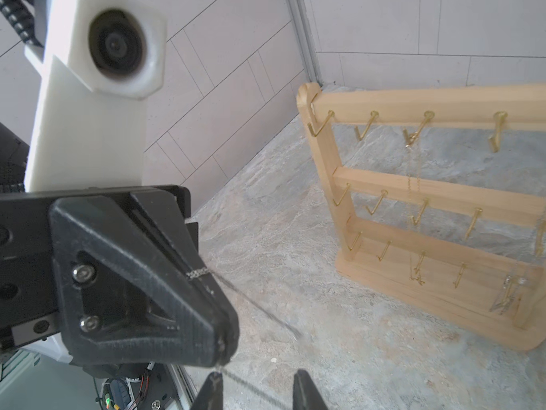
Give me the side offset to the jewelry display stand at x=424, y=104, measured from the fingertips. No need to be exact.
Answer: 5 inches right.
Give the vertical distance between the gripper's pointing direction and the jewelry display stand at x=424, y=104 in the hand-mounted camera view. No need to be exact.
Answer: 3 inches up.
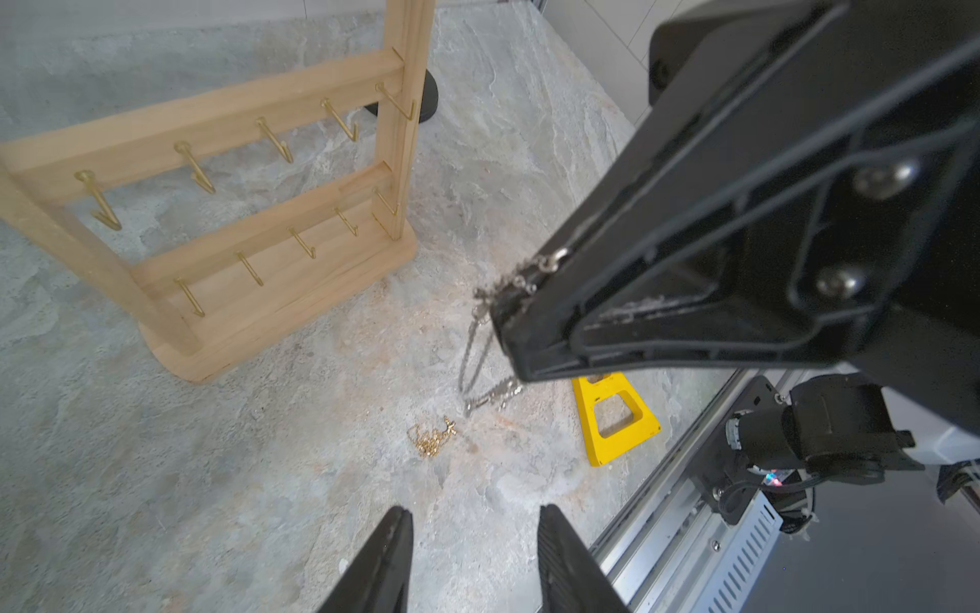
Give me the side offset to the stand at x=222, y=108, measured from the fingertips. No need to be exact.
Answer: 5 inches left.
Give the vertical distance between the gripper's pointing direction and the stand at x=222, y=108 in the hand-mounted camera view. No need to be exact.
Answer: 4 inches up.
